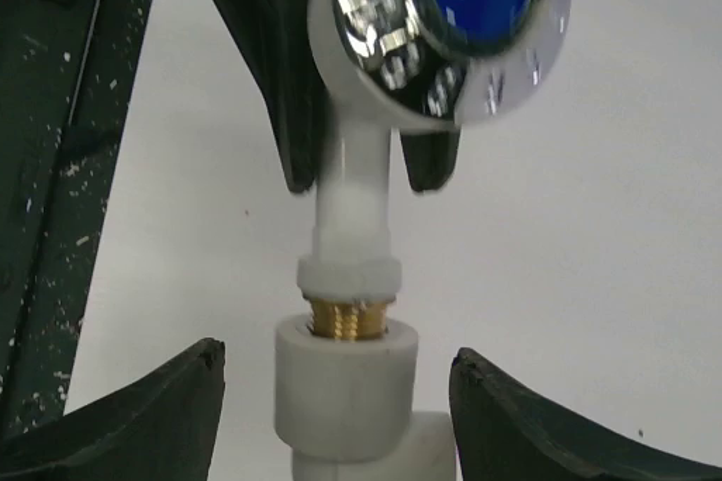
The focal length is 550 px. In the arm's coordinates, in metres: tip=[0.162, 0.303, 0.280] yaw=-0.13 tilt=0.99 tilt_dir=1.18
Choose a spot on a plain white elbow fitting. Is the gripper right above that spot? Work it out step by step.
Plain white elbow fitting: at (342, 391)
Spot straight below the gripper: (332, 352)
Error right in the image ≈ -0.003 m
Error up in the image ≈ -0.008 m
Image right, in the arm's axes = (cos(yaw), sin(yaw)) = (cos(-0.13), sin(-0.13)) = (0.992, -0.130)
Image up, in the arm's axes = (-sin(yaw), cos(yaw)) = (0.130, 0.992)
Move = error right * image right + error up * image up = -0.003 * (0.992, -0.130) + (-0.008) * (0.130, 0.992) = (-0.004, -0.008) m
Target = tip + move = (0.162, 0.303) + (-0.004, -0.008) = (0.158, 0.295) m
Length of the move = sqrt((-0.004)^2 + (-0.008)^2) = 0.009 m
Lined up (within 0.02 m)? 0.009 < 0.02, so yes
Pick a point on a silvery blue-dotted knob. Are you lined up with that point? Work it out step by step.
Silvery blue-dotted knob: at (451, 34)
Spot straight below the gripper: (332, 352)
Error right in the image ≈ -0.011 m (as if seen from straight overhead; perspective puts the point's pixel right of the landing spot)
Error up in the image ≈ 0.050 m
Image right, in the arm's axes = (cos(yaw), sin(yaw)) = (cos(-0.13), sin(-0.13)) = (0.992, -0.130)
Image up, in the arm's axes = (-sin(yaw), cos(yaw)) = (0.130, 0.992)
Move = error right * image right + error up * image up = -0.011 * (0.992, -0.130) + 0.050 * (0.130, 0.992) = (-0.004, 0.051) m
Target = tip + move = (0.162, 0.303) + (-0.004, 0.051) = (0.158, 0.354) m
Length of the move = sqrt((-0.004)^2 + 0.051^2) = 0.051 m
Lined up (within 0.02 m)? 0.051 >= 0.02, so no
